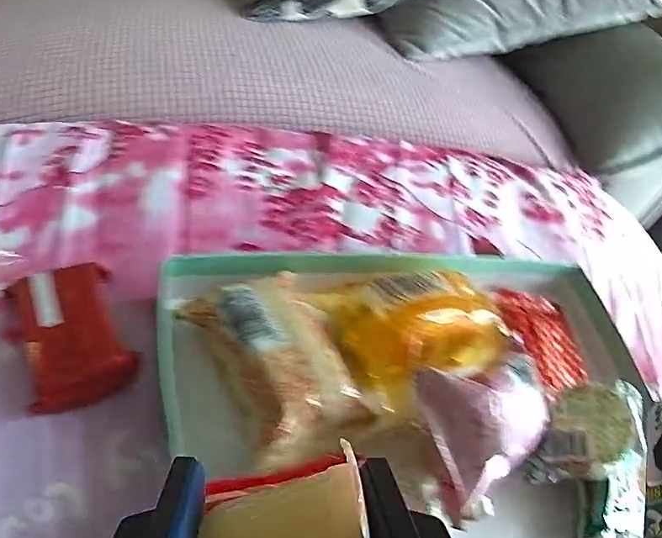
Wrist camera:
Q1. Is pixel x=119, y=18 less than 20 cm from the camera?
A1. no

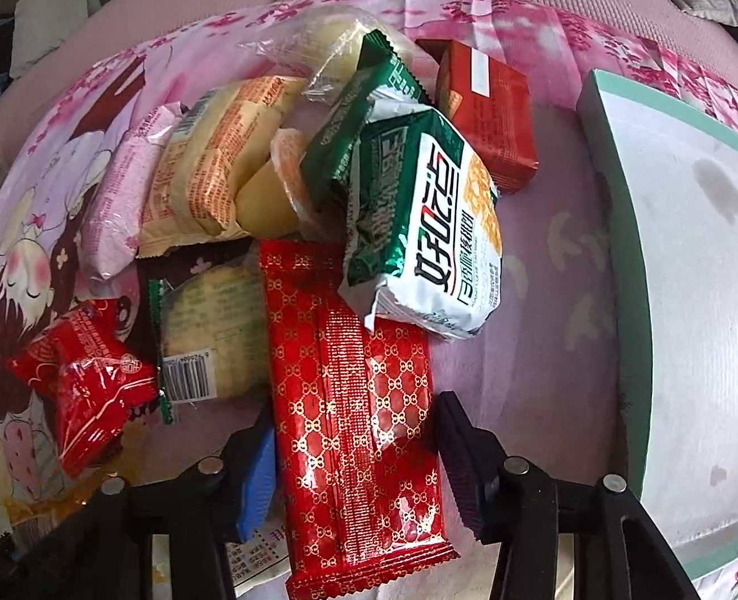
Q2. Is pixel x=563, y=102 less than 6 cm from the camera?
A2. no

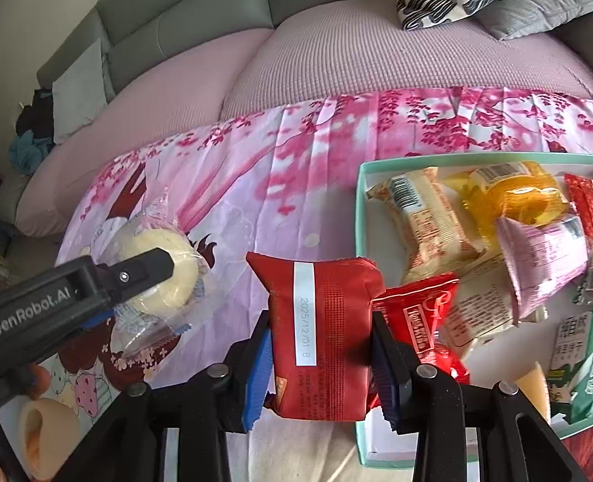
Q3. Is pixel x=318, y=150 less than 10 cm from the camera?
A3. no

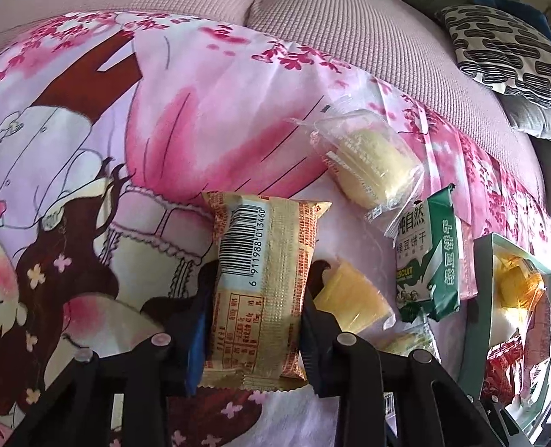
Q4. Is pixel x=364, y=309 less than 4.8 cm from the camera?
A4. no

